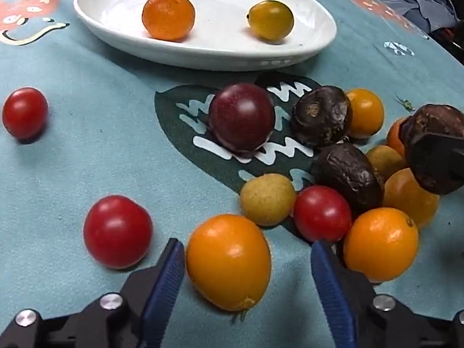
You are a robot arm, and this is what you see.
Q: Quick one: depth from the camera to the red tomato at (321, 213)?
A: Roughly 139 millimetres
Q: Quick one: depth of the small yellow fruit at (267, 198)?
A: Roughly 139 millimetres
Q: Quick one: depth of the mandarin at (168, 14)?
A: Roughly 208 millimetres
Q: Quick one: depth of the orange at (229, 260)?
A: Roughly 106 millimetres
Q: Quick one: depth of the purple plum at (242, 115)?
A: Roughly 159 millimetres
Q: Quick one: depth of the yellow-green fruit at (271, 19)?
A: Roughly 243 millimetres
